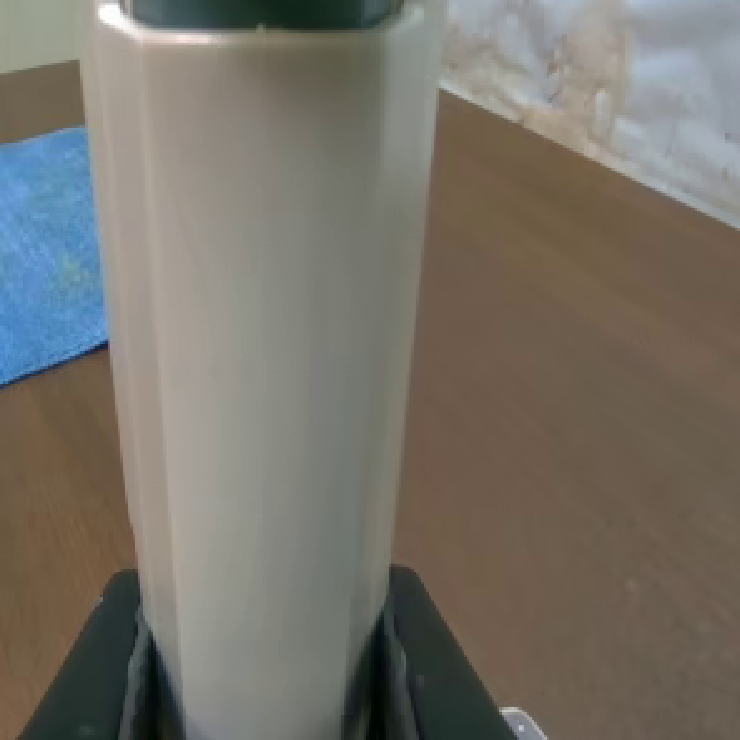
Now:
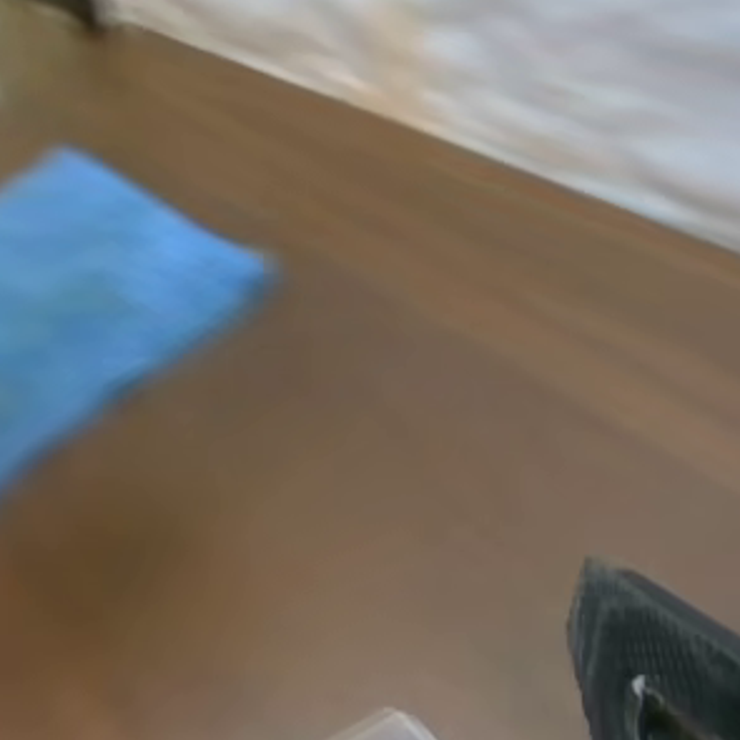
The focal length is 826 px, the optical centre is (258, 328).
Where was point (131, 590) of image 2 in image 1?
hidden
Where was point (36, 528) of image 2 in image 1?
[99, 412]
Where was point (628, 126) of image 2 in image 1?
out of view
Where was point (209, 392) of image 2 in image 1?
hidden
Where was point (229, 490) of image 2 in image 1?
hidden
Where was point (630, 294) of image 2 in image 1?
out of view
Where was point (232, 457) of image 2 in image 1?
hidden
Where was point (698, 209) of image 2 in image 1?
out of view
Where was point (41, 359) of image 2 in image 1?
hidden
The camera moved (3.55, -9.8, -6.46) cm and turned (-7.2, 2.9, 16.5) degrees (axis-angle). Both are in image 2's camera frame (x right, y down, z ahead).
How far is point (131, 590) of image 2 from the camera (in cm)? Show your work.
Same point in image 1: hidden, so can't triangulate
Estimated depth ≈ 42.0 cm
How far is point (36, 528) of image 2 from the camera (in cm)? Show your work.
Same point in image 1: (99, 412)
Lens distortion: small
Corrected for the turn = (99, 412) rotated by (7.2, -2.9, -16.5) degrees = (73, 357)
Disparity in y = 357 - 528 = -171 px
Pixels from centre = 357 - 328 = 29 px
Depth = (focal length × move down - pixels from centre × move ahead) / disparity = (826 × (-9.8) - 29 × (-6.46)) / (-171) = (-8094.8 - (-187.34)) / (-171) = -7907.46 / (-171) = 46.2 cm
